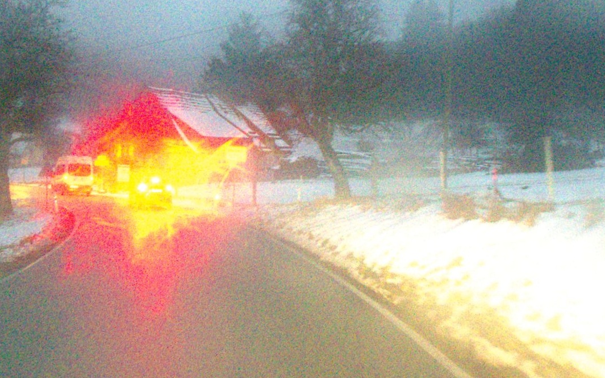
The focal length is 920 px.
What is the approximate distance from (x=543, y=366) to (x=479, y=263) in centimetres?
453

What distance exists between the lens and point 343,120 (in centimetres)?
2967

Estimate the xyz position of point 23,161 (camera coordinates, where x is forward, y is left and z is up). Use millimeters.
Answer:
(43505, 13245, 1249)

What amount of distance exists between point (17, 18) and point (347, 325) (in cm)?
3561

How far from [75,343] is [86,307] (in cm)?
281

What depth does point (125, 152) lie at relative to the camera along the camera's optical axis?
239ft

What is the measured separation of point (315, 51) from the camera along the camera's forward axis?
2864 centimetres

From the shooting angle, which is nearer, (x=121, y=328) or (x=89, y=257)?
(x=121, y=328)

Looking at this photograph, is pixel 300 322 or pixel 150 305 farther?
pixel 150 305

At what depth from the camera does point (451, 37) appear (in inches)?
1514

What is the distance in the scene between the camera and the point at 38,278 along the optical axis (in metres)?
15.3

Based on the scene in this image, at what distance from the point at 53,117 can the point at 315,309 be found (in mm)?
34228

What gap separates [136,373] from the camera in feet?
24.5

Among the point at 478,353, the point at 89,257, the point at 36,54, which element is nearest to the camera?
the point at 478,353

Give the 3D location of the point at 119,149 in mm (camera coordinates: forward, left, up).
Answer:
(72877, 14542, 2973)

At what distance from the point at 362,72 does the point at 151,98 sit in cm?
5114

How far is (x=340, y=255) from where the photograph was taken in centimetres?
1788

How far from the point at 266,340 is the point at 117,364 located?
1674mm

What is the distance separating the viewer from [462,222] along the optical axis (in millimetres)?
15558

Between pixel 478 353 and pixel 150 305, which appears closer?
pixel 478 353

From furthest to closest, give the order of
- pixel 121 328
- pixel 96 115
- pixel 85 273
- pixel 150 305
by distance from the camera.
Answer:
pixel 96 115, pixel 85 273, pixel 150 305, pixel 121 328

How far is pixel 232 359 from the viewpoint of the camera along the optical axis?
318 inches

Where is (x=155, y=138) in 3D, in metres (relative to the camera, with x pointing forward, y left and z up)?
(76.06, 12.20, 4.00)
